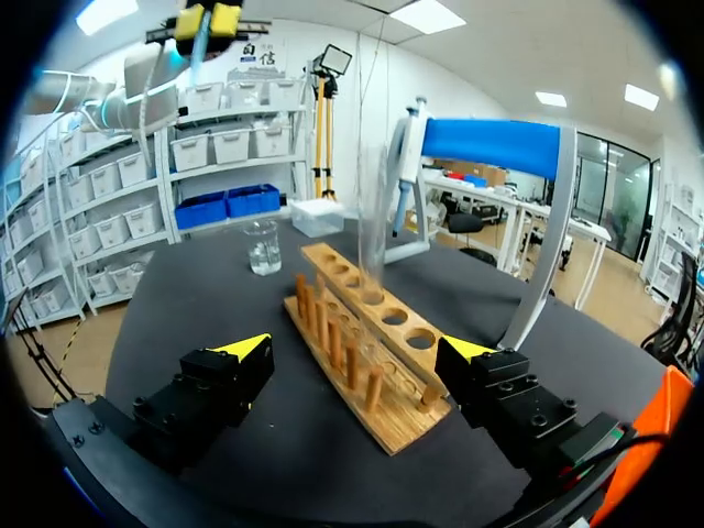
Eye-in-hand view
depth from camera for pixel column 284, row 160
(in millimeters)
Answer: ~1619 mm
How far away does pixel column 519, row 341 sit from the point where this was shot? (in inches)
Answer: ~8.3 in
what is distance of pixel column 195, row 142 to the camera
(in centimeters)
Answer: ~118.0 cm
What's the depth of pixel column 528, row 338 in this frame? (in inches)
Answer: ~9.5 in
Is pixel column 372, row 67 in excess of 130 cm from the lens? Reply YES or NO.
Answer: YES
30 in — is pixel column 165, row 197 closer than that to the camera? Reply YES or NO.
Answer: NO
